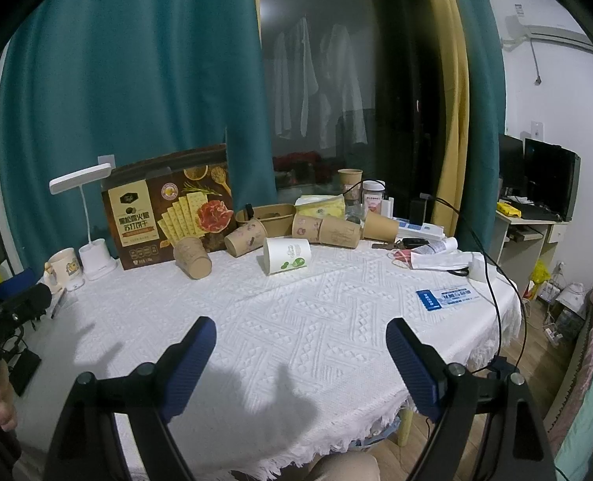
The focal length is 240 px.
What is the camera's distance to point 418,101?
882mm

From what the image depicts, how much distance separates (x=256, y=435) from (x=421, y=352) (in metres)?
0.21

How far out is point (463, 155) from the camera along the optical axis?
0.79 m

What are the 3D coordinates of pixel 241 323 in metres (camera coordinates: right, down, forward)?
(-0.085, 0.126, 0.346)

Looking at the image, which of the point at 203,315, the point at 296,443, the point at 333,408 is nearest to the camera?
the point at 296,443

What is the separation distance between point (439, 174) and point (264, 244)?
82.5 cm

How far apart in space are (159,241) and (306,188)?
29.50 inches

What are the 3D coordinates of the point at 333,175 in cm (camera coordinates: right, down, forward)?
(19.5, -34.3, 122.7)

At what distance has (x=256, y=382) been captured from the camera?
249 millimetres

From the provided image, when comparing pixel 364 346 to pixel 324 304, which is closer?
pixel 364 346

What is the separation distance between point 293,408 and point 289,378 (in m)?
0.04

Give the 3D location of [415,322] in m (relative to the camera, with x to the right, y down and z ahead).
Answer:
(0.178, 0.121, 0.314)

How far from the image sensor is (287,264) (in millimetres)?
454

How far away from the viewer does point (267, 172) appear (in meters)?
0.65

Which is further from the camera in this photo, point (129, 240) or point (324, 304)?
point (129, 240)

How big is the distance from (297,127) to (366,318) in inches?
37.98

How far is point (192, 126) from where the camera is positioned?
57.4cm

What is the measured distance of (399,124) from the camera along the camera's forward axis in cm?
103.2

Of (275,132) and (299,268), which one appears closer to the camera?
(299,268)

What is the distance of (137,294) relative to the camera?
419 millimetres

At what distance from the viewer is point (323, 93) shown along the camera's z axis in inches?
43.79

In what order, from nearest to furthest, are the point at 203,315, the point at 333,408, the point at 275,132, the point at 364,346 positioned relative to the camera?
the point at 333,408, the point at 364,346, the point at 203,315, the point at 275,132

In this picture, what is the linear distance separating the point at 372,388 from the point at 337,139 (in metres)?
1.28
